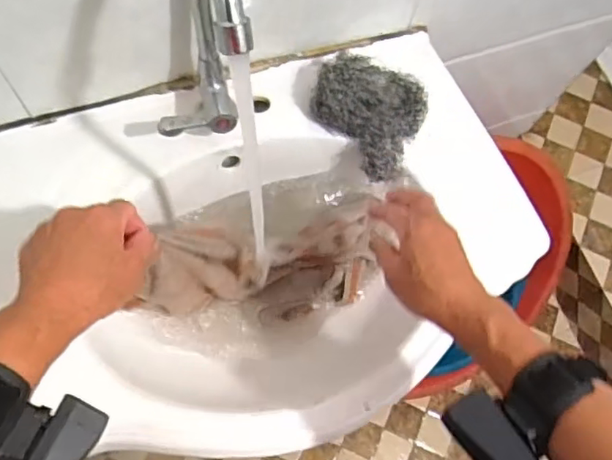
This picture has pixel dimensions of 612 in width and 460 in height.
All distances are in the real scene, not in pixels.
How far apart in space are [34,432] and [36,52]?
14.28 inches

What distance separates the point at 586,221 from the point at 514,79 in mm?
348

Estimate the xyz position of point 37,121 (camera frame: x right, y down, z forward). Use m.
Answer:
(-0.290, -0.117, 0.612)

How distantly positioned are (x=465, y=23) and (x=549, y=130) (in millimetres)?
515

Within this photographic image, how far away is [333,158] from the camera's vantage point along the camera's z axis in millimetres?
667

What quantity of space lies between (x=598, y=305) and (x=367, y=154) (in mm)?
855

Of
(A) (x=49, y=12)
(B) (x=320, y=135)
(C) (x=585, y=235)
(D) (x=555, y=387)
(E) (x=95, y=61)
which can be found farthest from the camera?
(C) (x=585, y=235)

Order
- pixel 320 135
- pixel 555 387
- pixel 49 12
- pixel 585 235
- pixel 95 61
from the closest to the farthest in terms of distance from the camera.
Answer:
1. pixel 555 387
2. pixel 49 12
3. pixel 95 61
4. pixel 320 135
5. pixel 585 235

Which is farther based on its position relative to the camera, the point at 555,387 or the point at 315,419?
the point at 315,419

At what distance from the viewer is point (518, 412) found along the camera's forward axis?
36.7 centimetres

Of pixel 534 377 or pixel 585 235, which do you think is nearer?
pixel 534 377

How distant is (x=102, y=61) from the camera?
571mm

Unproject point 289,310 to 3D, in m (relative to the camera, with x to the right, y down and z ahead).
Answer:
(-0.019, 0.094, 0.658)

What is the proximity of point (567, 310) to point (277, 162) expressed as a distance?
3.214ft

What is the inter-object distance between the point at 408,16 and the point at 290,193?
0.855 ft

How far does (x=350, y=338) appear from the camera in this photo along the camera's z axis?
640 millimetres

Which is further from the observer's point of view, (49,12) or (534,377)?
(49,12)

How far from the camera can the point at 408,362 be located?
0.543 meters

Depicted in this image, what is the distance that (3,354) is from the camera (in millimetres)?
312

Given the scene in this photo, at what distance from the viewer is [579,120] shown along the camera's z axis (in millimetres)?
1288

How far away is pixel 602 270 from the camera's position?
1184 millimetres

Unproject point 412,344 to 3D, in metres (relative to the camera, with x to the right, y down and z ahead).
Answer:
(0.103, 0.111, 0.548)

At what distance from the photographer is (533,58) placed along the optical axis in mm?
1238
